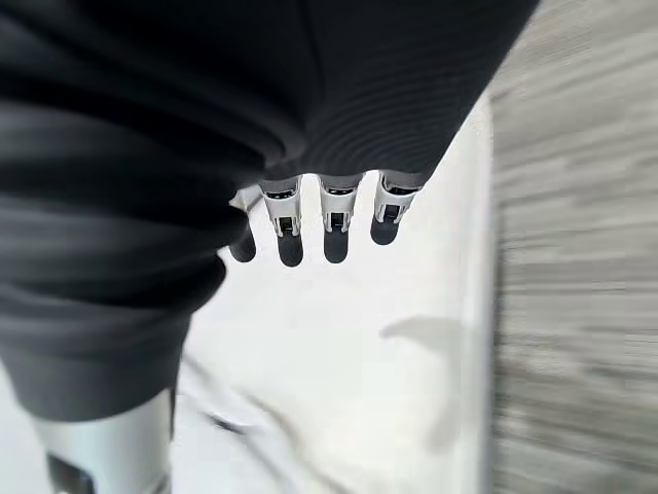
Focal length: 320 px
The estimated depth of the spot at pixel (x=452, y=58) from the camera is 2 inches.
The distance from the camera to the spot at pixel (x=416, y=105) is 3 inches.
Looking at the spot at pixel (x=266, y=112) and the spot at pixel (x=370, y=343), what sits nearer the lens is the spot at pixel (x=266, y=112).
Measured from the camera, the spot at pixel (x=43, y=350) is 2 inches away.
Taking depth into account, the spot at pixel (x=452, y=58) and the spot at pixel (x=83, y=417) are 4 inches apart.
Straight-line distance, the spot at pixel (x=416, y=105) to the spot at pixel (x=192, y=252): 2 inches.
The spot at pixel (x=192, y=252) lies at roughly 2 inches from the camera.
